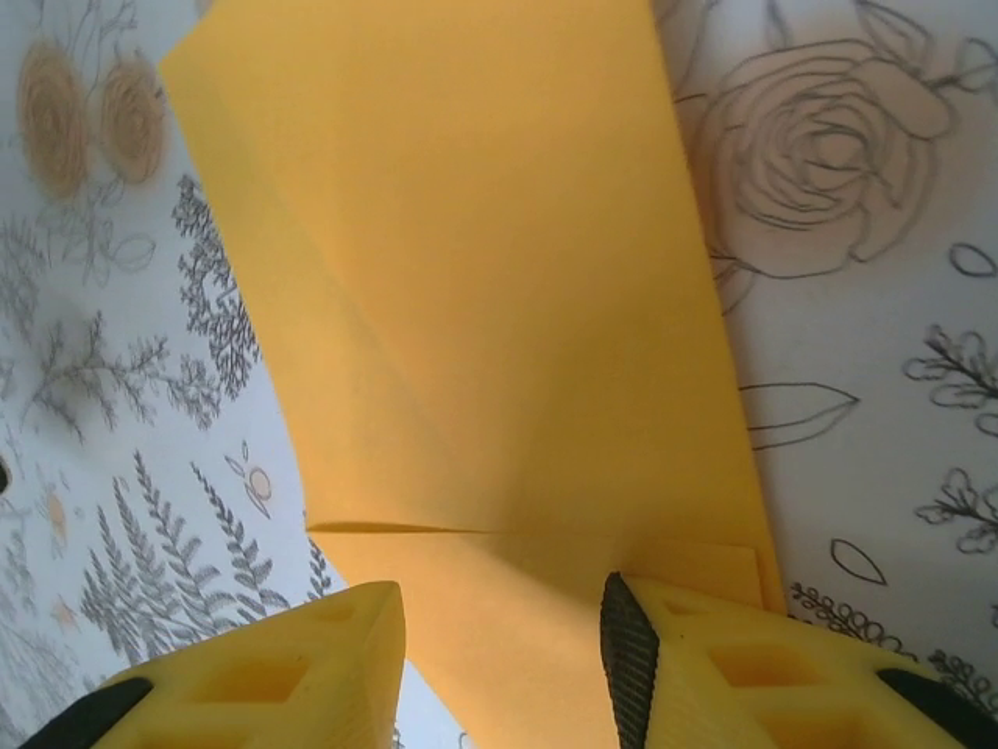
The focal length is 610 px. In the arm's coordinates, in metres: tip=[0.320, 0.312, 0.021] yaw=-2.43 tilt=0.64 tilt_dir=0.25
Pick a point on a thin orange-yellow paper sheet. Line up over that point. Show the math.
Thin orange-yellow paper sheet: at (448, 188)
Going straight down, the gripper lands at: (537, 584)
Gap right in the image ≈ -0.012 m
Gap up in the image ≈ 0.063 m
Image right, in the arm's axes = (cos(yaw), sin(yaw)) = (cos(-2.43), sin(-2.43)) = (-0.757, -0.653)
Image up, in the arm's axes = (-sin(yaw), cos(yaw)) = (0.653, -0.757)
Move = gap right × image right + gap up × image up = -0.012 × (-0.757, -0.653) + 0.063 × (0.653, -0.757) = (0.050, -0.040) m
Target = tip + move = (0.320, 0.312) + (0.050, -0.040) = (0.370, 0.272) m
Length of the move = √(0.050² + (-0.040)²) = 0.064 m
Lined up already (within 0.02 m)? 0.064 ≥ 0.02, so no
